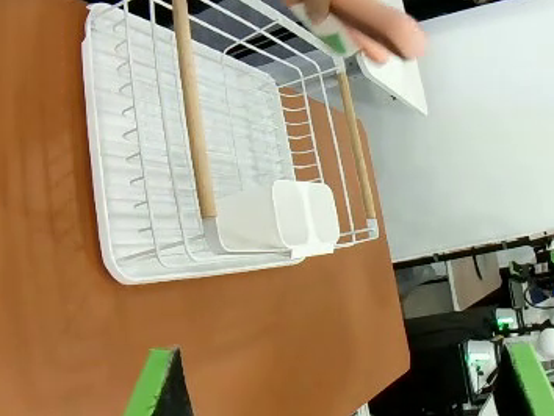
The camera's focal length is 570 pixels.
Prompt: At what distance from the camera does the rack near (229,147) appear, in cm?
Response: I'd say 79.1 cm.

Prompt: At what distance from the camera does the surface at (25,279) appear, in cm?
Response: I'd say 46.4 cm.

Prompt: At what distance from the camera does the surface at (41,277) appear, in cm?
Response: I'd say 47.9 cm.

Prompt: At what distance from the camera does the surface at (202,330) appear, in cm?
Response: I'd say 65.8 cm.

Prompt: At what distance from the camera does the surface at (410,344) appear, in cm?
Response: I'd say 211.4 cm.

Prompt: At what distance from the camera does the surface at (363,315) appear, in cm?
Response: I'd say 107.5 cm.

